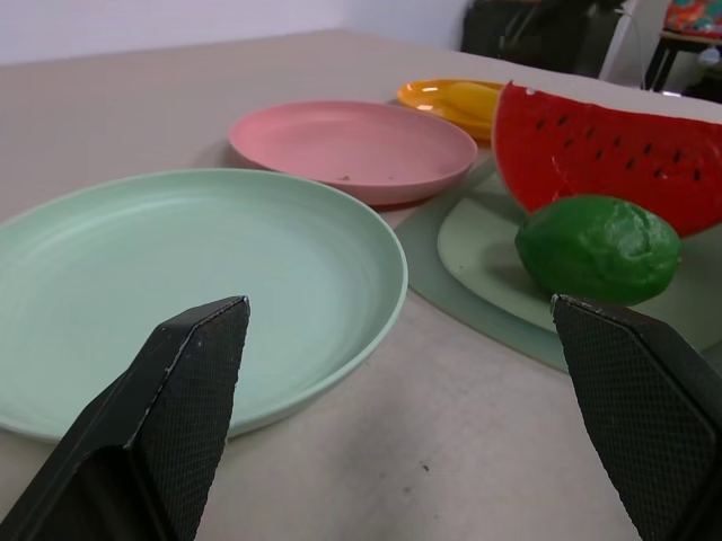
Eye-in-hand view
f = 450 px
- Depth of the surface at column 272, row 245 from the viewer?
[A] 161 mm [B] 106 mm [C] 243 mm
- C
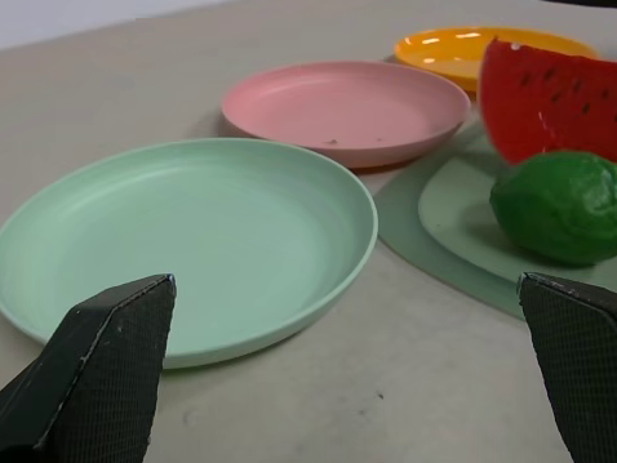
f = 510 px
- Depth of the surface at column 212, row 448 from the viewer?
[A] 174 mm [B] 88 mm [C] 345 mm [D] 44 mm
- A
